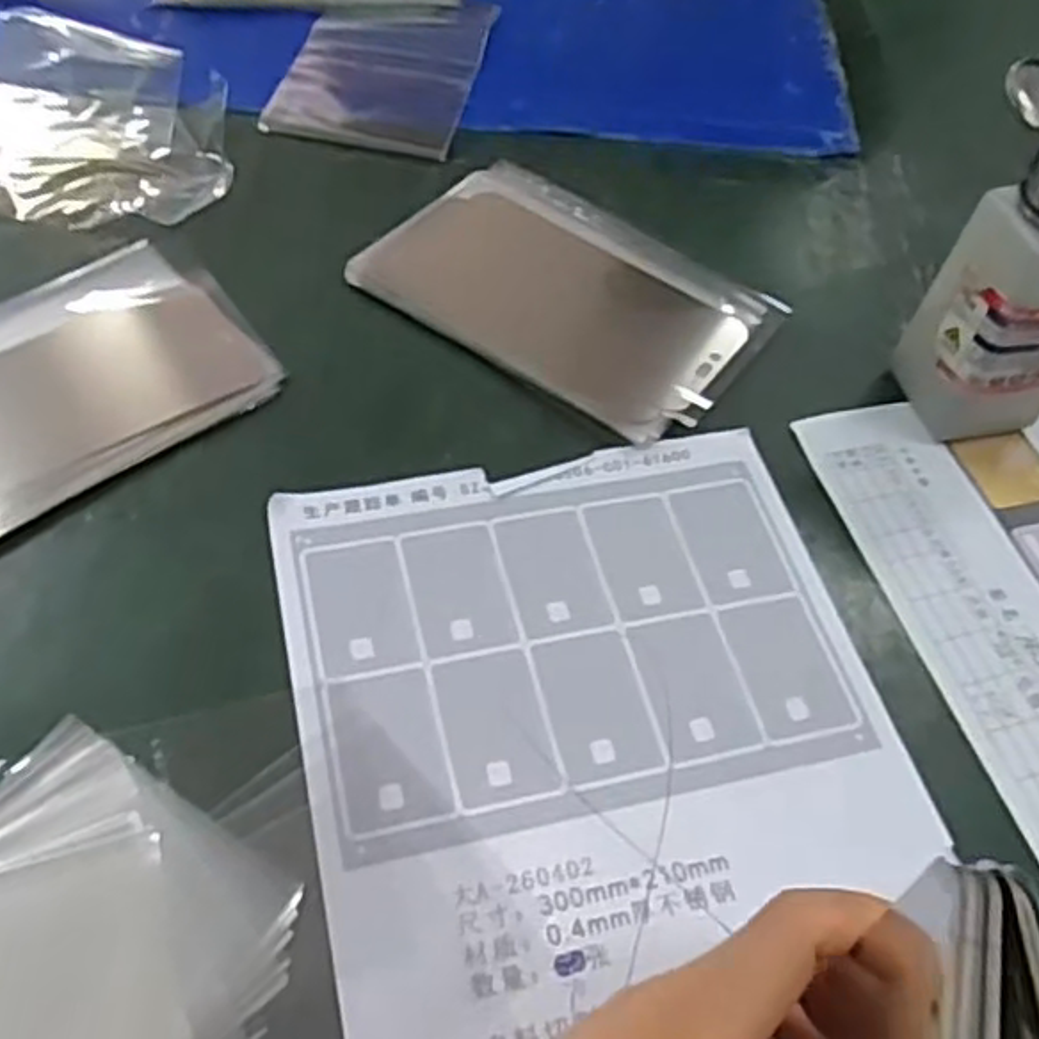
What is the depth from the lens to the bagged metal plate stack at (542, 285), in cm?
49.6
